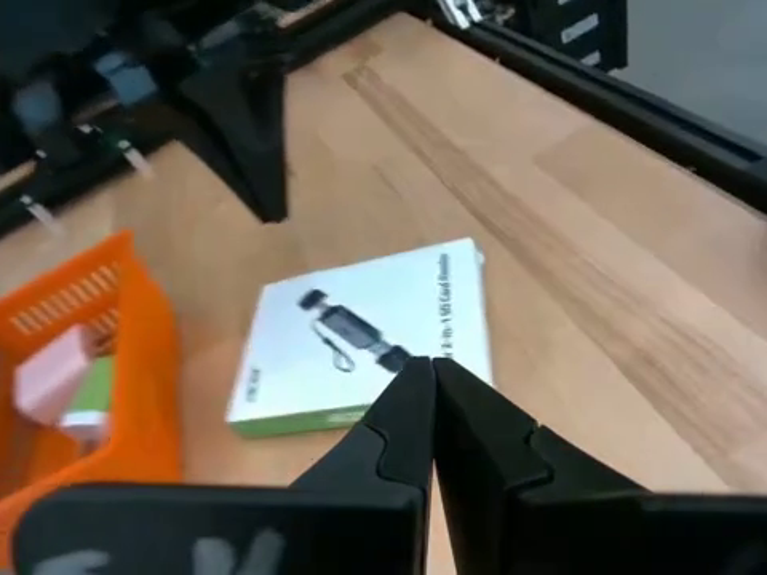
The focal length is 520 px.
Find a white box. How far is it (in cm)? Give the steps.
Location: (376, 310)
Edges: (240, 369), (485, 314)
Span in the image = sqrt((485 - 240)**2 + (369 - 314)**2) = 251 px
Real span ~ 11.9 cm
Depth = focal length * real span / span in the image = 520 * 11.9 / 251 = 24.7 cm
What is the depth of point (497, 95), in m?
0.355
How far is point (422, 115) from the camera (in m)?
0.371
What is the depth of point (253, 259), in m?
0.332
